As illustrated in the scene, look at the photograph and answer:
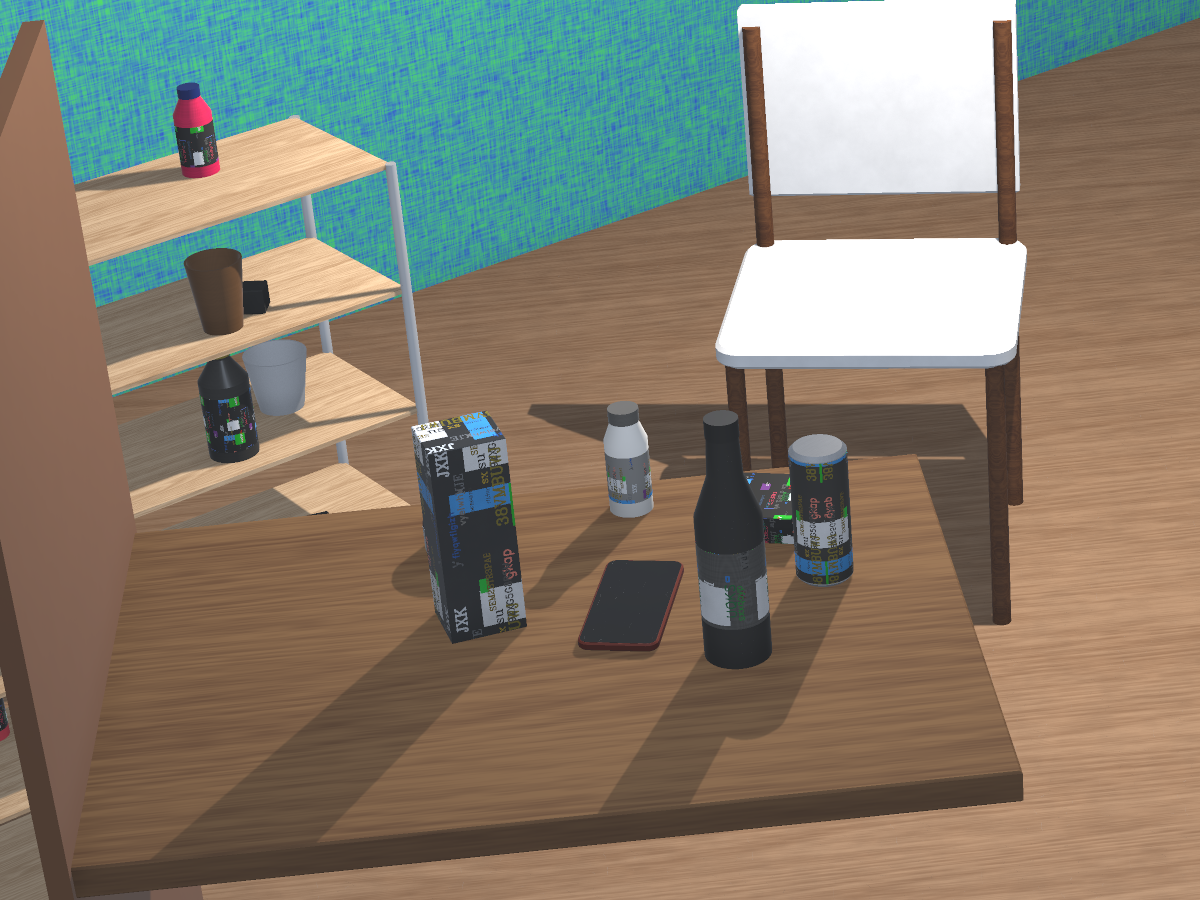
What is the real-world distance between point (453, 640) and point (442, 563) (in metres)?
0.08

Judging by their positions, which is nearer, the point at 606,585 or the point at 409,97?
the point at 606,585

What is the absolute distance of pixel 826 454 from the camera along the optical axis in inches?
102.55

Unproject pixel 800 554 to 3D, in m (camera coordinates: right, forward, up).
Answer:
(0.183, 2.655, -0.095)

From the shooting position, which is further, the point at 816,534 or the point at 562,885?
the point at 562,885

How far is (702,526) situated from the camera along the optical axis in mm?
2495

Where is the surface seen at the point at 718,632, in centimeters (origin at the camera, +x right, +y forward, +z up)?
(10.3, 253.6, -15.9)

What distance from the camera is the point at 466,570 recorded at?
2601mm

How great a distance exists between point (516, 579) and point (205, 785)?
0.35 metres

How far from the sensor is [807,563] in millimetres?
2653

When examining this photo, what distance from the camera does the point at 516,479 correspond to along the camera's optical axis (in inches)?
195.34

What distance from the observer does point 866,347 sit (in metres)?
4.23

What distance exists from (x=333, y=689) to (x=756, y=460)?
2.43 meters

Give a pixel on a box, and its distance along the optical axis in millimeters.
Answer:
(469, 526), 2584 millimeters

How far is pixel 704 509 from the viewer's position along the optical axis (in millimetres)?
2493

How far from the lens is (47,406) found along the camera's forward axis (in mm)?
2468

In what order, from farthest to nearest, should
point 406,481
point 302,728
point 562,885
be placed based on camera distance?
point 406,481 > point 562,885 > point 302,728

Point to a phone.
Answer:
(631, 606)

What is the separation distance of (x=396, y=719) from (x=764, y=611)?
1.093 ft
